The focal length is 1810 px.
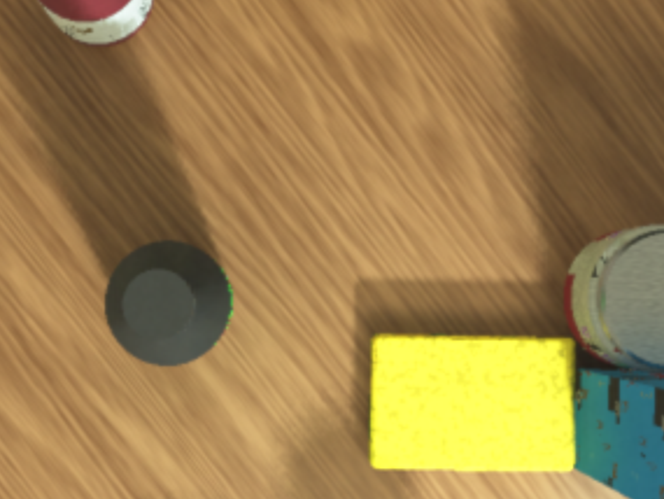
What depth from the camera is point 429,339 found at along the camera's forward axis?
38.92 inches

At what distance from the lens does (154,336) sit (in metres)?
0.776

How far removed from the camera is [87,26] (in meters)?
0.931

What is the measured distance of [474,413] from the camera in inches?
38.91

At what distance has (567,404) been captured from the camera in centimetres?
99.1

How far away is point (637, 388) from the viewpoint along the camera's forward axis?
848mm

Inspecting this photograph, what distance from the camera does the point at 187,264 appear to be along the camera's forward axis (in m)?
0.844

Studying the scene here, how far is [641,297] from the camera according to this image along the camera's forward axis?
36.12 inches

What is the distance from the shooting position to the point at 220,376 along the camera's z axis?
1.007 meters
